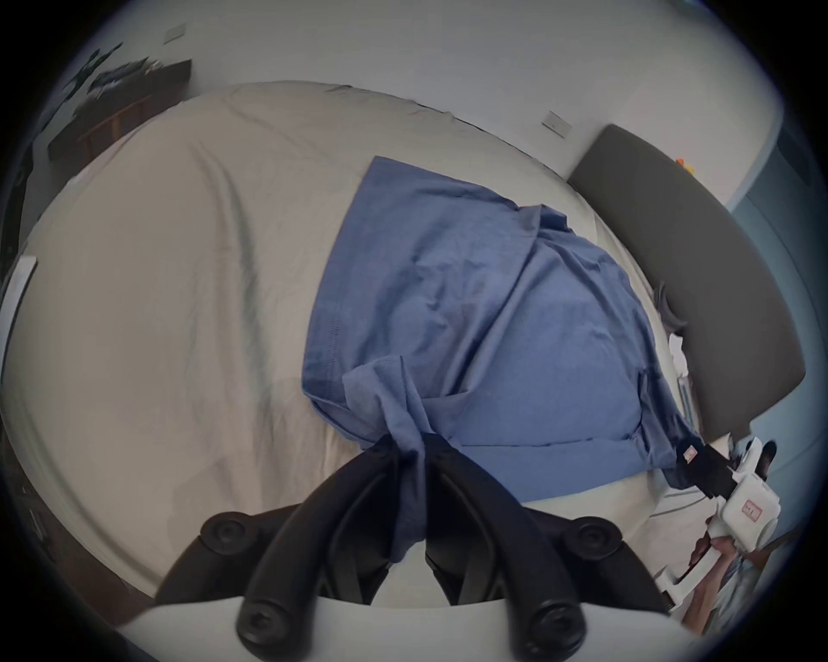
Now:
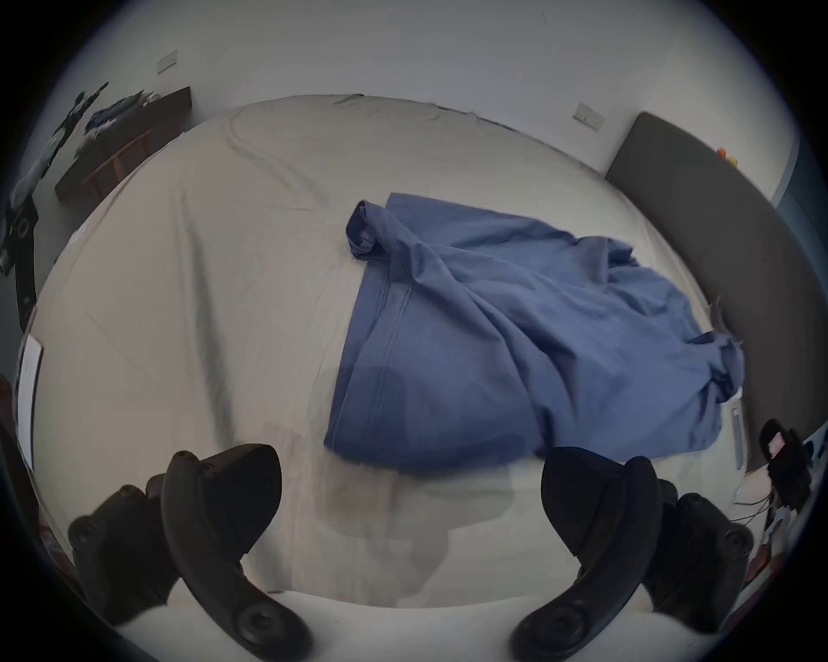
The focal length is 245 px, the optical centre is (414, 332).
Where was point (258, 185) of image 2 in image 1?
[270, 141]
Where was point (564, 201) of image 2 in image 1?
[517, 185]
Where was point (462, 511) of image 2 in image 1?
[424, 332]
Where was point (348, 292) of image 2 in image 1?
[344, 202]
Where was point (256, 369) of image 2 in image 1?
[274, 234]
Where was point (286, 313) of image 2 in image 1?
[300, 207]
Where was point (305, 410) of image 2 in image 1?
[310, 256]
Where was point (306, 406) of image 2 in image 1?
[311, 253]
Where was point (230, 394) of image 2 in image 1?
[250, 247]
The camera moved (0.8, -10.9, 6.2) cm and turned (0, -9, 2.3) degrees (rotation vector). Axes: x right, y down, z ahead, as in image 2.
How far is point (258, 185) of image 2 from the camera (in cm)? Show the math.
Same point in image 1: (270, 141)
Lens distortion: too large to triangulate
Depth by eye ≈ 25.2 cm
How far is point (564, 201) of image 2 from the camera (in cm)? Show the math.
Same point in image 1: (517, 185)
Lens distortion: too large to triangulate
Depth by eye ≈ 40.1 cm
